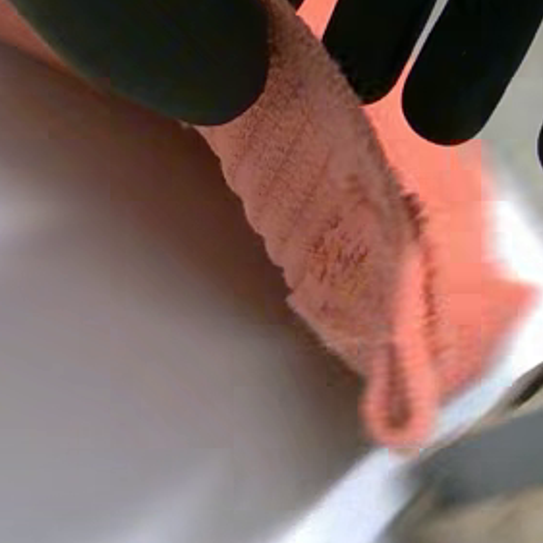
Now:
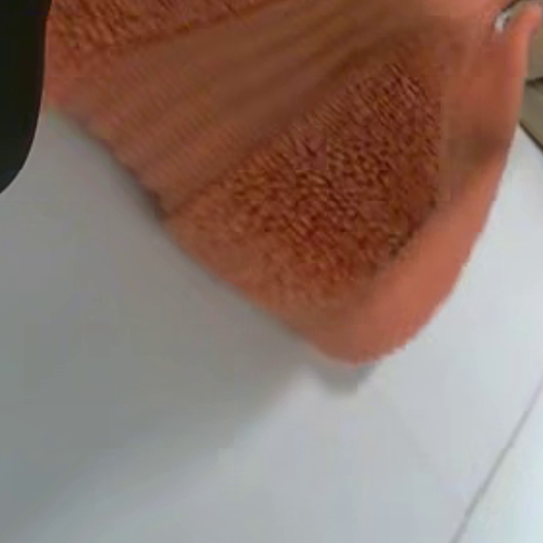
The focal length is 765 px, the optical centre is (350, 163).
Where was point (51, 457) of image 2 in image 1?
out of view
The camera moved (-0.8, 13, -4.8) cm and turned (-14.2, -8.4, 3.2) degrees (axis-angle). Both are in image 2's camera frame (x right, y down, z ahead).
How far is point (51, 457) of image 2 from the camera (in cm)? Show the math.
Match in image 1: out of view, so can't triangulate
Depth ≈ 12.3 cm
